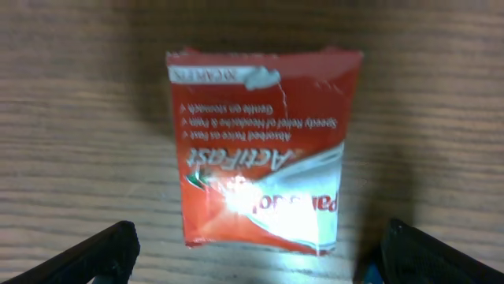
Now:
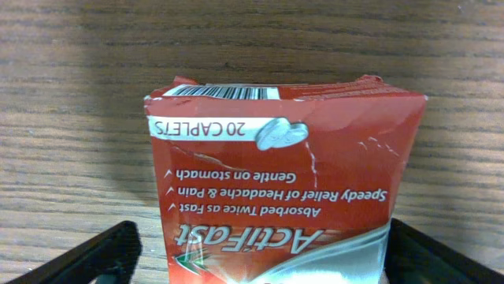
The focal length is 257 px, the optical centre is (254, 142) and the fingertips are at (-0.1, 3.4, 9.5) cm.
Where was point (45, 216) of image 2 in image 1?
[77, 167]
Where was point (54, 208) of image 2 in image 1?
[85, 159]
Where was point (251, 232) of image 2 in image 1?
[242, 154]
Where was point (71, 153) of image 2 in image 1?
[100, 112]
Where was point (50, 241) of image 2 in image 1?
[80, 189]
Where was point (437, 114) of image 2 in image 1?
[386, 78]
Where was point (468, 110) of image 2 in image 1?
[408, 75]
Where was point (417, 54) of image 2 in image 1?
[368, 32]
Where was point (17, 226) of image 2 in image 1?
[53, 176]
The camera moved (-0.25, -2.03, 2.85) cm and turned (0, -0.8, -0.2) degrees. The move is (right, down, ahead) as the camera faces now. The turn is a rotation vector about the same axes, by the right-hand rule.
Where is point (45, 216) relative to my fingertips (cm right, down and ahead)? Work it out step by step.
Same point in image 1: (77, 167)
Lens distortion: small
Corrected for the turn = (77, 167) rotated by (0, 0.8, 0.2) degrees = (82, 166)
Parallax in y = 166 - 216 = -50 px
Pixels from centre = 166 - 142 = 24 px
Depth = (focal length · move down - pixels from centre · move ahead) / parallax = (257 · (-2.03) - 24 · 2.85) / (-50) = (-521.71 - 68.4) / (-50) = -590.11 / (-50) = 11.8 cm
Right of the camera ≈ -9.8 cm
Down from the camera ≈ 3.4 cm
Offset = (right, down, depth) - fingertips = (-9.8, 3.4, 11.8) - (-0.1, 3.4, 9.5) = (-9.7, 0.0, 2.3) cm
If I closed now, would that point be between the fingertips? no
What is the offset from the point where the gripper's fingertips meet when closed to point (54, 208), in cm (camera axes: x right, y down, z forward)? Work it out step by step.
Same point in image 1: (85, 159)
Lens distortion: small
Corrected for the turn = (85, 159) rotated by (0, 0.8, 0.2) degrees = (90, 158)
Parallax in y = 158 - 208 = -50 px
Pixels from centre = 158 - 142 = 16 px
Depth = (focal length · move down - pixels from centre · move ahead) / parallax = (257 · (-2.03) - 16 · 2.85) / (-50) = (-521.71 - 45.6) / (-50) = -567.31 / (-50) = 11.3 cm
Right of the camera = (x - centre x) · depth / focal length = (54 - 254) · 11.3 / 257 = -8.8 cm
Down from the camera = (y - centre y) · depth / focal length = (208 - 142) · 11.3 / 257 = 2.9 cm
Offset = (right, down, depth) - fingertips = (-8.8, 2.9, 11.3) - (-0.1, 3.4, 9.5) = (-8.7, -0.5, 1.8) cm
If I closed now, would that point be between the fingertips? no
